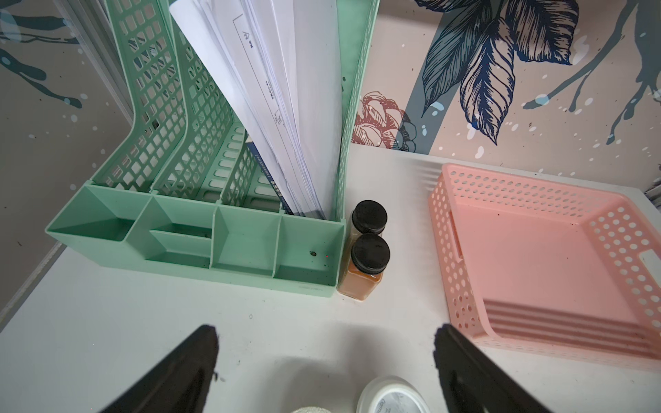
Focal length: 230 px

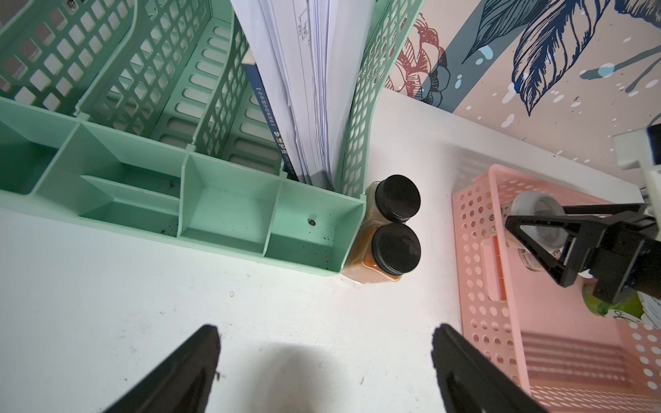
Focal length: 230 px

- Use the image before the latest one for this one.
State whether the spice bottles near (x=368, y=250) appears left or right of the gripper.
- From what I can see, right.
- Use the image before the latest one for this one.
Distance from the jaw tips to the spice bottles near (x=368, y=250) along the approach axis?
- Estimated 14.8 cm.
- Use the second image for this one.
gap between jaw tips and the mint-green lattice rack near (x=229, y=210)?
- roughly 19.0 cm
